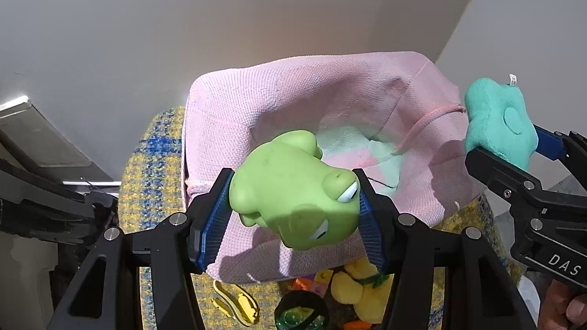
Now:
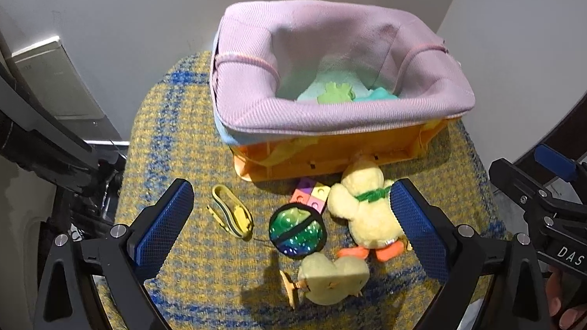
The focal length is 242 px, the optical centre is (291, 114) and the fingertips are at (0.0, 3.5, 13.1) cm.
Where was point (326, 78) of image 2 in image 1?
[321, 137]
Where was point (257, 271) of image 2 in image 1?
out of view
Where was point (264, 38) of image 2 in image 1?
[242, 139]
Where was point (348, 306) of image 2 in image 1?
out of view
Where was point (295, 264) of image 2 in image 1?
out of view
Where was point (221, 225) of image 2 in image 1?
[228, 316]
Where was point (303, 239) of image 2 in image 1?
out of view
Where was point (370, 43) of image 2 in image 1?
[373, 101]
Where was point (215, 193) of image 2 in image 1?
[216, 286]
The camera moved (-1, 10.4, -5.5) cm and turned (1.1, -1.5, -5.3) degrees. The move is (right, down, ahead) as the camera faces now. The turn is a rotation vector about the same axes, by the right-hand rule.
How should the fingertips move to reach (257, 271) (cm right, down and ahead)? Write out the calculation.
Same point in image 1: out of view, so can't triangulate
Estimated depth ≈ 24.5 cm
Right of the camera ≈ -4.1 cm
Down from the camera ≈ 19.0 cm
From the fingertips = (right, down, depth) − fingertips = (-4.1, 19.0, 24.5) − (0.0, 3.5, 13.1) = (-4.1, 15.5, 11.4) cm
Between the fingers? no
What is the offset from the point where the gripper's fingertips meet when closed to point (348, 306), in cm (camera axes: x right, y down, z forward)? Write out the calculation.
Same point in image 1: out of view, so can't triangulate
Estimated depth ≈ 22.3 cm
Right of the camera ≈ 7.0 cm
Down from the camera ≈ 23.7 cm
From the fingertips = (right, down, depth) − fingertips = (7.0, 23.7, 22.3) − (0.0, 3.5, 13.1) = (7.0, 20.2, 9.2) cm
Between the fingers? no
